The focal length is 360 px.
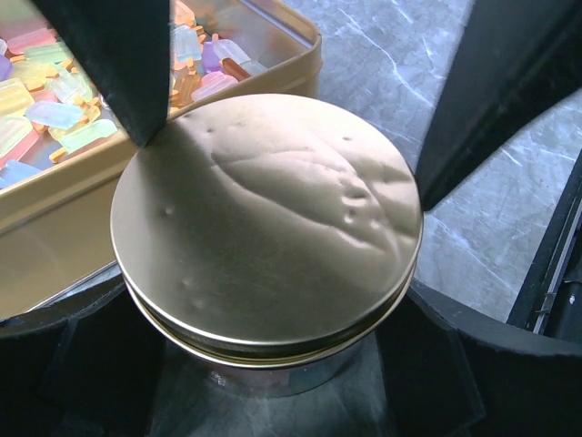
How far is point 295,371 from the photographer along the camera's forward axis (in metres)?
0.100

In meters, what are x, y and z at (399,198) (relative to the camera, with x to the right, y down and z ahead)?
(0.028, -0.006, 0.092)

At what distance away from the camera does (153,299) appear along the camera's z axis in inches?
3.01

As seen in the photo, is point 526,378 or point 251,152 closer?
point 526,378

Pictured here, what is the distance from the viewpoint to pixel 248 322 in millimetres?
74

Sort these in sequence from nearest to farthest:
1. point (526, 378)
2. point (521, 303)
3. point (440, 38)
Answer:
point (526, 378) < point (521, 303) < point (440, 38)

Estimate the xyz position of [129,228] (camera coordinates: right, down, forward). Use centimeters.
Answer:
(-3.9, 0.2, 8.6)

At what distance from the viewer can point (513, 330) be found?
7.6 cm

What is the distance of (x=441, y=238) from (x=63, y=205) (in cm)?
15.4

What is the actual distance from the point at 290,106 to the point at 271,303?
0.065 metres

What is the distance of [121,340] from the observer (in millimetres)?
95

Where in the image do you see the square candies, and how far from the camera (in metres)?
(55, 101), 0.196 metres

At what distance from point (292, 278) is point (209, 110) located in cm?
6.2

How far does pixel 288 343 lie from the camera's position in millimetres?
71

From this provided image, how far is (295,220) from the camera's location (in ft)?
0.286

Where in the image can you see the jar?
[274,375]

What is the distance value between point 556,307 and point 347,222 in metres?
0.120

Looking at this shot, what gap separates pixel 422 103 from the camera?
218 millimetres

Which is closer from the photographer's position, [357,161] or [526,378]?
[526,378]
